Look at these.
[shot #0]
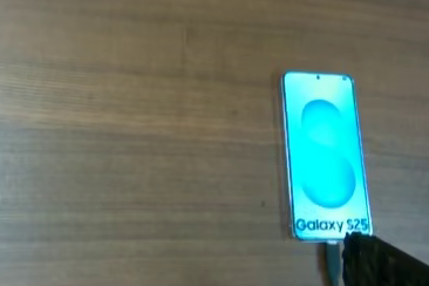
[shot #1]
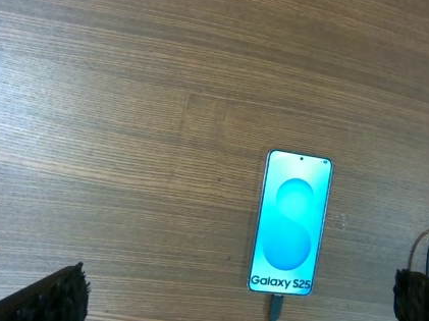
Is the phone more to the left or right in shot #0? right
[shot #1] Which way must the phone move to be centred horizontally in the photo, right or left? left
